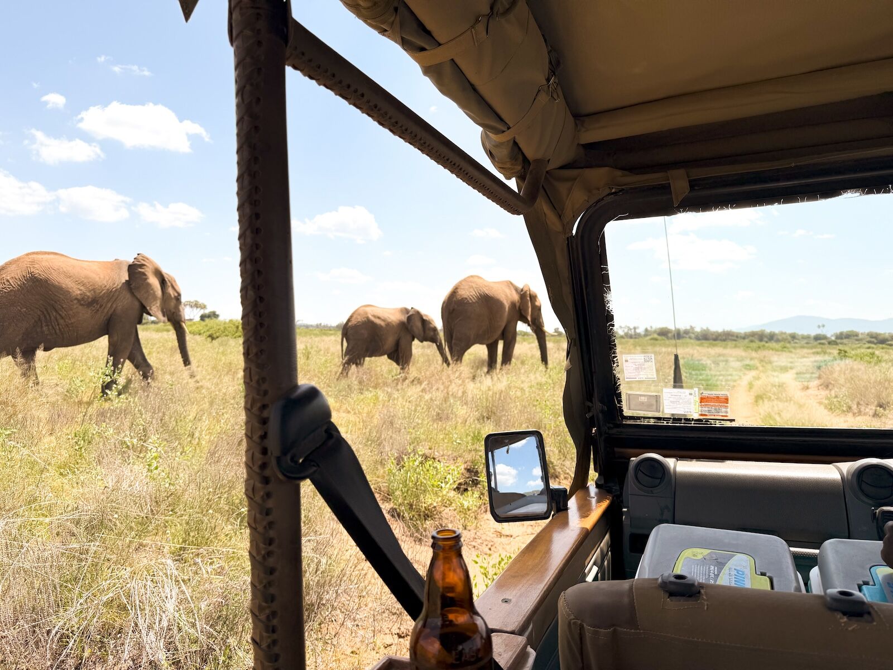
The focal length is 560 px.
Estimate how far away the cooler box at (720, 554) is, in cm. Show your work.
Edge pixels: (639, 561), (801, 577)
Real size ≈ 37.7 cm
Size in pixels = √((801 - 639)² + (577 - 561)²) = 163 px
Depth = focal length · real size / size in pixels = 560 · 37.7 / 163 = 129.5 cm
